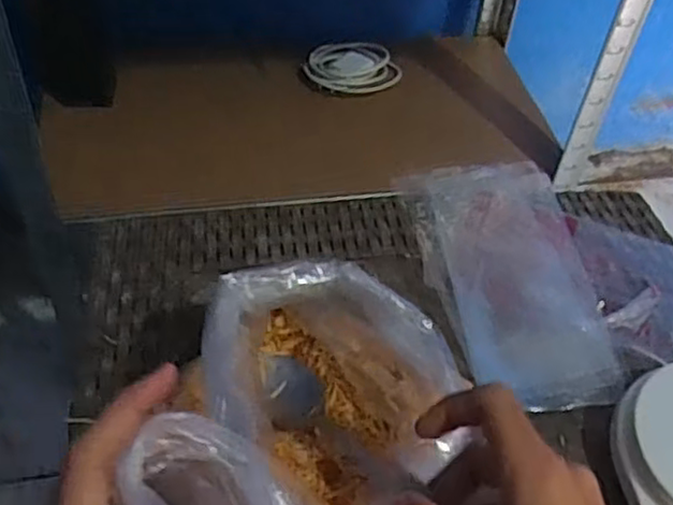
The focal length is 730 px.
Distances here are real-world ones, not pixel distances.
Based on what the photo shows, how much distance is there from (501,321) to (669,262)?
0.503ft

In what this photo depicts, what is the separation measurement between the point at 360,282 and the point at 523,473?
0.16 m

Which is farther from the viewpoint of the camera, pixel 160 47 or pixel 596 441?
pixel 160 47

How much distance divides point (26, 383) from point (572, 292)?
2.348ft

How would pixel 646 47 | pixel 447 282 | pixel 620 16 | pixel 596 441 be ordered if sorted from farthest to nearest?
pixel 646 47, pixel 620 16, pixel 447 282, pixel 596 441

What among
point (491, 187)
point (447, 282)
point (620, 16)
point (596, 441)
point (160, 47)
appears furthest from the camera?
point (160, 47)

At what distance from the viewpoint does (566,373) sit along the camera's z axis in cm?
47.4

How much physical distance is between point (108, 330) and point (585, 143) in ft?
1.79

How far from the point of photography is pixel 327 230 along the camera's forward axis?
0.55m

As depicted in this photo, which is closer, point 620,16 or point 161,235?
point 161,235

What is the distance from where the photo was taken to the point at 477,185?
580 millimetres

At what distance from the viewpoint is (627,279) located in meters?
0.53

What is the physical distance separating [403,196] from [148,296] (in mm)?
209

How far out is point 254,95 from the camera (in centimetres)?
94.1

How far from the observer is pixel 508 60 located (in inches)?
38.61

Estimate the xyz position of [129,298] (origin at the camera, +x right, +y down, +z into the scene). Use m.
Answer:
(-0.139, 0.031, 0.495)

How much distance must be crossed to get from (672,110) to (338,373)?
1.07 metres

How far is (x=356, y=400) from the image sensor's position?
42.4cm

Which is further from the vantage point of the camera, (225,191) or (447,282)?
(225,191)

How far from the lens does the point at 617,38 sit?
693 millimetres

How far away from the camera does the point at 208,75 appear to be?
0.92 metres

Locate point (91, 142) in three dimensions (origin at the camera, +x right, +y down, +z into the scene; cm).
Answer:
(-29.0, -13.0, 87.8)

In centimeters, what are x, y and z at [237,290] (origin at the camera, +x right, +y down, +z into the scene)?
(-5.2, 2.0, 38.6)
